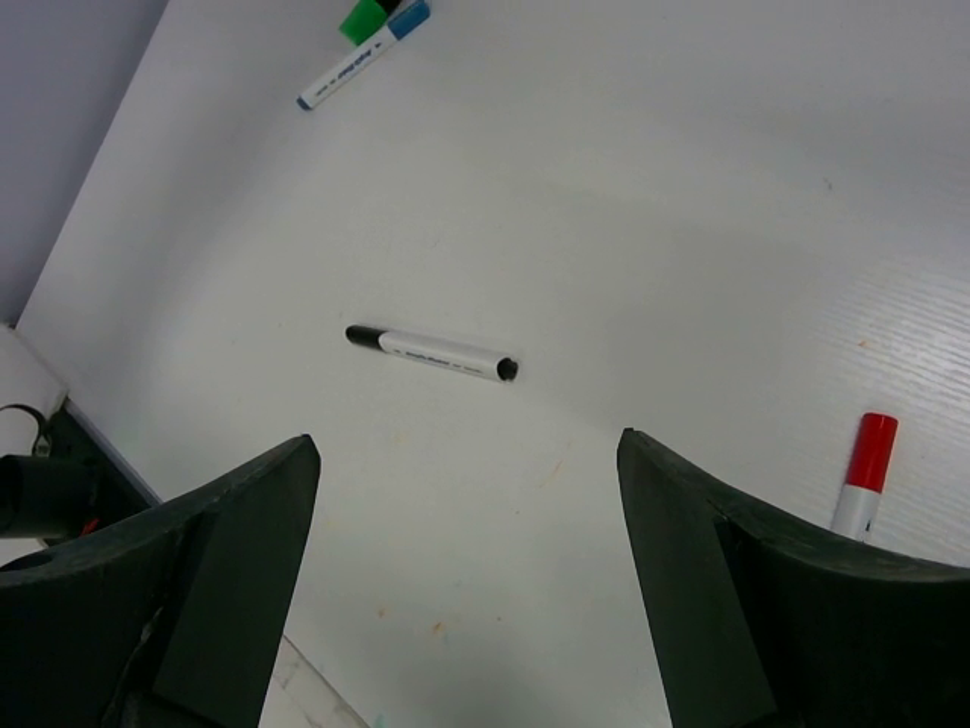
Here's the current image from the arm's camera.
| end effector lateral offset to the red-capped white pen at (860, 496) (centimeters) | right 15.3 |
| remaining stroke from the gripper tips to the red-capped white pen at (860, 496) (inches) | 1.2 |
